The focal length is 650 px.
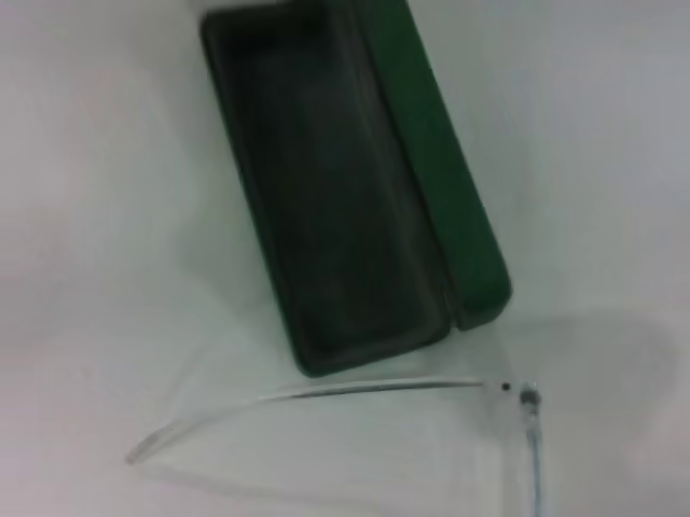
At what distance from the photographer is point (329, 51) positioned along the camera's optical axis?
1.026 feet

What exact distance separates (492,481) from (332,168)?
0.509 ft

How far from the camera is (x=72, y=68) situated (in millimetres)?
295

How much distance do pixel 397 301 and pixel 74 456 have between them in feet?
0.471

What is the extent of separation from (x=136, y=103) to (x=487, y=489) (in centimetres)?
22.9

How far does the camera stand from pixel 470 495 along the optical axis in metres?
0.278

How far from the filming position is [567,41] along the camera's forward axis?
0.352m

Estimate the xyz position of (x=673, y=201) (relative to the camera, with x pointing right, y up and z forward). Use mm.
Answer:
(165, 30, 340)

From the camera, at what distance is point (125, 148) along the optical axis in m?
0.290

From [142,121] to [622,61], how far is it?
0.252m

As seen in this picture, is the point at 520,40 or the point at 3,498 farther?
the point at 520,40

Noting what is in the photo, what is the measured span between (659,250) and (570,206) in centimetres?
5.0

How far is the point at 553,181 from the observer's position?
0.329 metres

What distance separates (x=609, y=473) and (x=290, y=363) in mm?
151

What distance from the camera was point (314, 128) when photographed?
1.001 ft

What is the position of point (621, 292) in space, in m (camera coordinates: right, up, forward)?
(0.131, -0.016, 0.320)

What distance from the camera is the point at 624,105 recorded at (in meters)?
0.349

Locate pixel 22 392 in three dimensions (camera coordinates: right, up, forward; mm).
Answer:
(-128, -51, 255)

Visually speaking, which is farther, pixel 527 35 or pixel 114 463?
pixel 527 35

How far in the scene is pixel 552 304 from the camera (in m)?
0.311

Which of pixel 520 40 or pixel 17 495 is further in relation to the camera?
pixel 520 40
